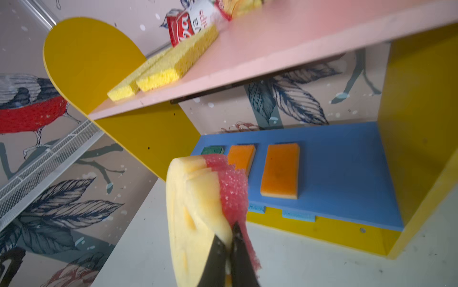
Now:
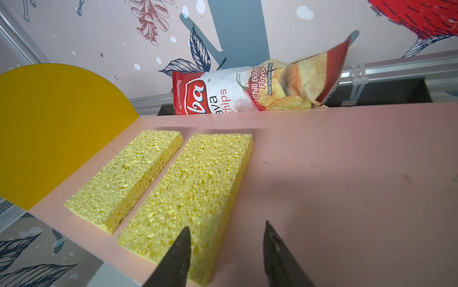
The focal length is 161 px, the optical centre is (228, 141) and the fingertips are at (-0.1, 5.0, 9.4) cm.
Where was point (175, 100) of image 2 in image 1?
[171, 38]
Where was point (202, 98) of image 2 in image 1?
[188, 25]
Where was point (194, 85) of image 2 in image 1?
[182, 18]
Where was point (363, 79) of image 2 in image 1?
out of view
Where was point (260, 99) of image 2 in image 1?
[225, 7]
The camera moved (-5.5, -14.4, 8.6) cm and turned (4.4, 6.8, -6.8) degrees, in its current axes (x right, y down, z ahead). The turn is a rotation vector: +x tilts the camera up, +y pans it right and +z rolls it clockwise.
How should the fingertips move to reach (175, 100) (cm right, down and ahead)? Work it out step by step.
Same point in image 1: (171, 38)
Lens distortion: small, but non-square pixels can throw off triangulation
Depth ≈ 29.7 cm
Right of the camera ≈ -9.7 cm
Down from the camera ≈ -7.0 cm
From the fingertips = (right, down, depth) - fingertips = (-9.7, -7.0, 29.7) - (-0.1, 5.0, 9.4) = (-9.6, -12.0, 20.3) cm
Would the fingertips close on that exact spot? no
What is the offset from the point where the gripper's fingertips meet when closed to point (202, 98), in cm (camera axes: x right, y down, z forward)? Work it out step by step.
Same point in image 1: (188, 25)
Lens distortion: small, but non-square pixels can throw off triangulation
Depth ≈ 24.8 cm
Right of the camera ≈ -3.9 cm
Down from the camera ≈ -6.1 cm
From the fingertips = (right, down, depth) - fingertips = (-3.9, -6.1, 24.8) - (-0.1, 5.0, 9.4) = (-3.8, -11.1, 15.4) cm
Would the fingertips close on that exact spot? no
